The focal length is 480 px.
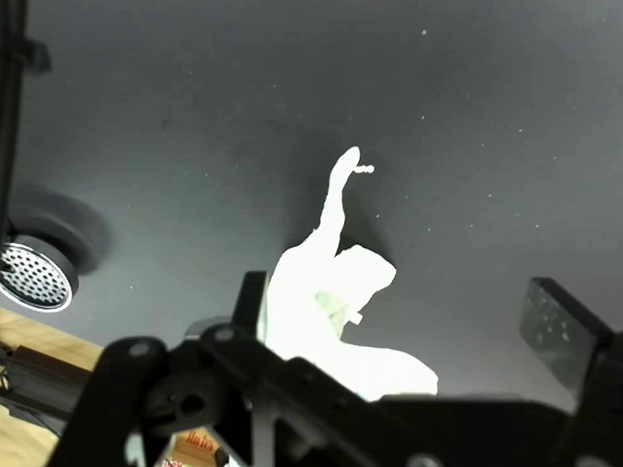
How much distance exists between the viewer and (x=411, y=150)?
0.369 m

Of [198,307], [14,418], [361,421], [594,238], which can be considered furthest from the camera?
[14,418]

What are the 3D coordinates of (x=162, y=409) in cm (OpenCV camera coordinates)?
(-3.4, 4.1, 11.0)

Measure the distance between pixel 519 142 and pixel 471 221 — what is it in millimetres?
76

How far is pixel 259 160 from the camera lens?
1.296 ft

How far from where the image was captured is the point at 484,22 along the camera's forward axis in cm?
30.8

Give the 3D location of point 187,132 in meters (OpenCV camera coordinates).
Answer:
(-0.101, -0.083, 0.390)

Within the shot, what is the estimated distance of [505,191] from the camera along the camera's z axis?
1.235 feet

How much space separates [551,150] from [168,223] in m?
0.332

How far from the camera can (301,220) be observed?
1.394 ft

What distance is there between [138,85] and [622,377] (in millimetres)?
370

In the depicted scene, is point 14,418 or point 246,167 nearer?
point 246,167

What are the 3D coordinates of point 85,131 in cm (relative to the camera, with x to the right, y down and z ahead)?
(-19.2, -8.7, 40.6)

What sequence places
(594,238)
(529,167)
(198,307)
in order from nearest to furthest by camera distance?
(529,167)
(594,238)
(198,307)

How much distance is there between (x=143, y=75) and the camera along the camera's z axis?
36.6 centimetres

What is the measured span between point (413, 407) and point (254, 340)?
0.130 feet

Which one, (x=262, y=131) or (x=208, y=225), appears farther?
(x=208, y=225)

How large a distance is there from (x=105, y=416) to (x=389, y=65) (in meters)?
0.303

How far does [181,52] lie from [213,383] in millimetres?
301

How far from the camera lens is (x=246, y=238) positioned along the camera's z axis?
1.468ft

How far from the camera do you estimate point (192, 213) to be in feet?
1.443

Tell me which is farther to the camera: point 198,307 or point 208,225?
point 198,307

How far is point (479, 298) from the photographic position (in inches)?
17.58
